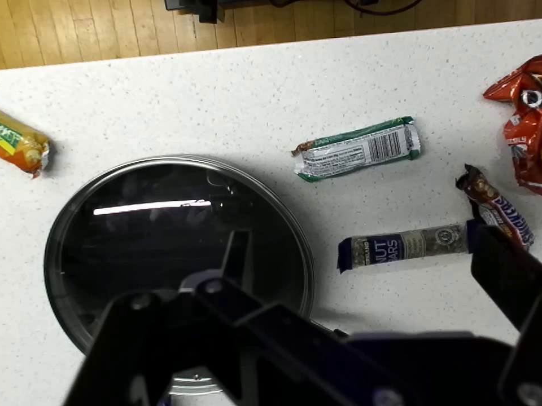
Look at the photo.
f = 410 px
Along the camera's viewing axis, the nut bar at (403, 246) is 45.7 centimetres out.
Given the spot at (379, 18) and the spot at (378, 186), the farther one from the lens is the spot at (379, 18).
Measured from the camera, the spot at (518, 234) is 44.1 centimetres away.
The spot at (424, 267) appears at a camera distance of 49.0 centimetres.
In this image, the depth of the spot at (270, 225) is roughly 46.9 centimetres.
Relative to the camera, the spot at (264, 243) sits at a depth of 47.9 centimetres.
